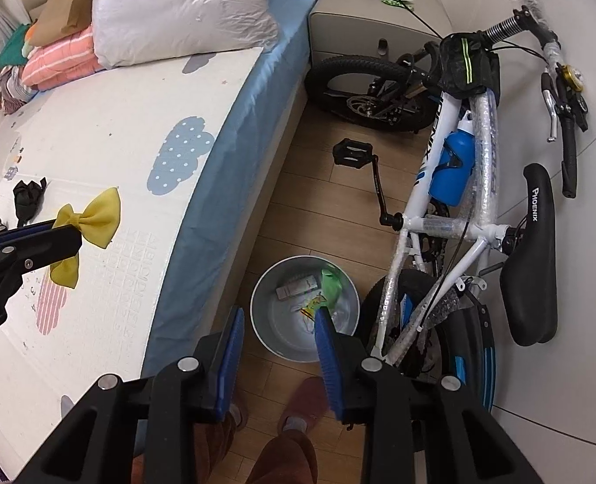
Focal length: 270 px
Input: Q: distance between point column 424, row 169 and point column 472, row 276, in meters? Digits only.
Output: 0.250
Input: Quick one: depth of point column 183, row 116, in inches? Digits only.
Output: 16.9
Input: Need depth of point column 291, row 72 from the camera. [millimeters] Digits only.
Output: 602
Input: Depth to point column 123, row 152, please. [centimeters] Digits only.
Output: 42.3
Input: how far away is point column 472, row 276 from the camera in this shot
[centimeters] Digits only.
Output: 39.0
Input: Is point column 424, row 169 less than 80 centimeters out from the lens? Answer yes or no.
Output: yes
